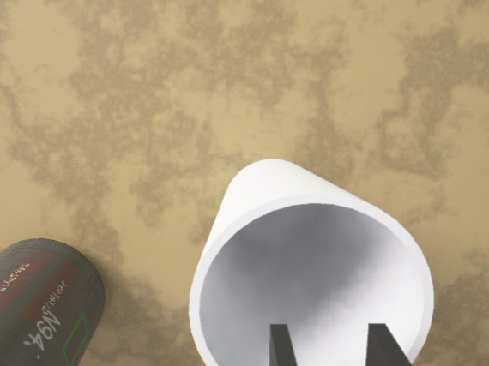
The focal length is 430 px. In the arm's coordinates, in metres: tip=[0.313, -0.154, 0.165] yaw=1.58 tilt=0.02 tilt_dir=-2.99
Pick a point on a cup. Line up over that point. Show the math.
Cup: at (304, 273)
Where the gripper would land: (277, 224)
Gap right in the image ≈ 0.009 m
Gap up in the image ≈ -0.014 m
Image right, in the arm's axes = (cos(yaw), sin(yaw)) = (cos(1.58), sin(1.58)) = (-0.009, 1.000)
Image up, in the arm's axes = (-sin(yaw), cos(yaw)) = (-1.000, -0.009)
Move = gap right · image right + gap up · image up = 0.009 · (-0.009, 1.000) + (-0.014) · (-1.000, -0.009) = (0.014, 0.009) m
New position = tip + move = (0.313, -0.154) + (0.014, 0.009) = (0.327, -0.145) m
Distance to move = √(0.014² + 0.009²) = 0.017 m
Lined up before moving (within 0.02 m)? 0.017 < 0.02, so yes
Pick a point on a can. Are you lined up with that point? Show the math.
Can: at (9, 314)
Where the gripper would land: (277, 224)
Gap right in the image ≈ -0.109 m
Gap up in the image ≈ -0.011 m
Image right, in the arm's axes = (cos(yaw), sin(yaw)) = (cos(1.58), sin(1.58)) = (-0.009, 1.000)
Image up, in the arm's axes = (-sin(yaw), cos(yaw)) = (-1.000, -0.009)
Move = gap right · image right + gap up · image up = -0.109 · (-0.009, 1.000) + (-0.011) · (-1.000, -0.009) = (0.012, -0.109) m
New position = tip + move = (0.313, -0.154) + (0.012, -0.109) = (0.325, -0.263) m
Distance to move = √(0.012² + (-0.109)²) = 0.110 m
Lined up (within 0.02 m)? 0.110 ≥ 0.02, so no
